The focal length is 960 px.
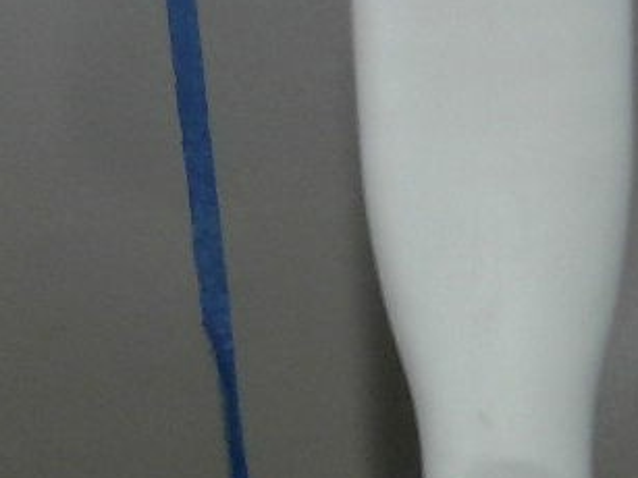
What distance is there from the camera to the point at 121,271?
12.94 inches

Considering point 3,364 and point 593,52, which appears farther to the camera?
point 3,364

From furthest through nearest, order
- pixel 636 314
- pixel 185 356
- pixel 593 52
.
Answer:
pixel 185 356
pixel 636 314
pixel 593 52

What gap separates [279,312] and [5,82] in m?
0.118

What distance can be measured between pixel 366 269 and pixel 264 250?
34 millimetres

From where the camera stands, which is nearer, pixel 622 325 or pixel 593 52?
pixel 593 52

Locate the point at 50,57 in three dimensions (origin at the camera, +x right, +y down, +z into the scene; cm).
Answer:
(-8.7, -6.0, 32.2)

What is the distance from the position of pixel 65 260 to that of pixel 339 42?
11.6 centimetres

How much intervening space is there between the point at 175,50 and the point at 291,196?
2.39 inches

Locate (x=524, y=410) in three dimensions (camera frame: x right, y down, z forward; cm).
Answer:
(3.0, 2.5, 13.9)

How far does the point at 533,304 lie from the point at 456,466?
0.028 m

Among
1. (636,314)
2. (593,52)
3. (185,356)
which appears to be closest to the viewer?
(593,52)

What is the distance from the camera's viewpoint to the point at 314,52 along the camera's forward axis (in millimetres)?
310

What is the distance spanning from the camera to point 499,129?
0.132 metres

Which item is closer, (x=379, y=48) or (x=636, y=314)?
(x=379, y=48)

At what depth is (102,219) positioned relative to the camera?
327 millimetres

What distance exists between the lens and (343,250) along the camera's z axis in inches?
12.52

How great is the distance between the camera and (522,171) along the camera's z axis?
0.435 ft

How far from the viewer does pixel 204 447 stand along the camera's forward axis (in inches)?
13.11

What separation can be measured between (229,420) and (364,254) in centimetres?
7.2

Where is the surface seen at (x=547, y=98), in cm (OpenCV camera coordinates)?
(3.2, -2.0, 13.1)

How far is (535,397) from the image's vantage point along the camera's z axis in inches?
5.46

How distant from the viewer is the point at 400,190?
14.0cm
